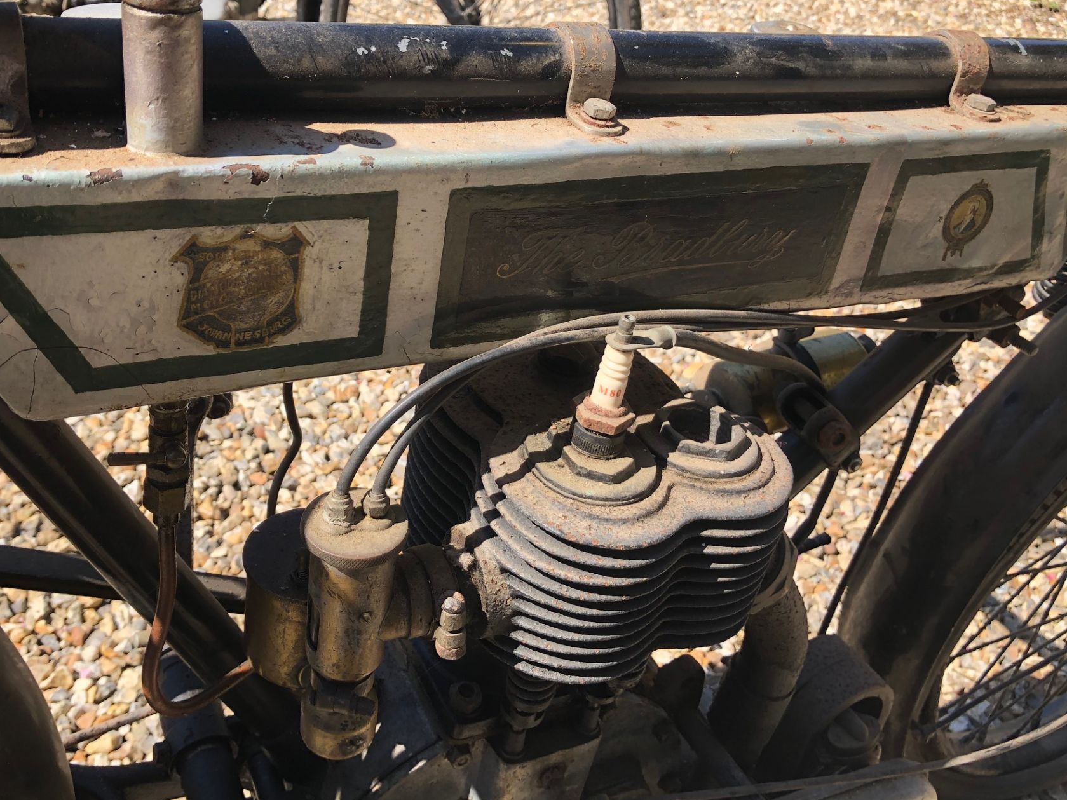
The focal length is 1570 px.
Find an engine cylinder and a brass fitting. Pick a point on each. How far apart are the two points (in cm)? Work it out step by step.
Engine cylinder: pixel (597, 516), depth ≈ 68.9 cm
Brass fitting: pixel (347, 619), depth ≈ 68.2 cm
Difference across the image ≈ 11.8 cm
Depth difference = 68.9 − 68.2 = 0.7 cm
Straight-line distance = √(difference across the image² + depth difference²) = √(11.8² + 0.7²) = 11.8 cm
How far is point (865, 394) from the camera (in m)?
0.90
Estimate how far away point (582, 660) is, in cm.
71.1
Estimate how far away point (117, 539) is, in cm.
71.0
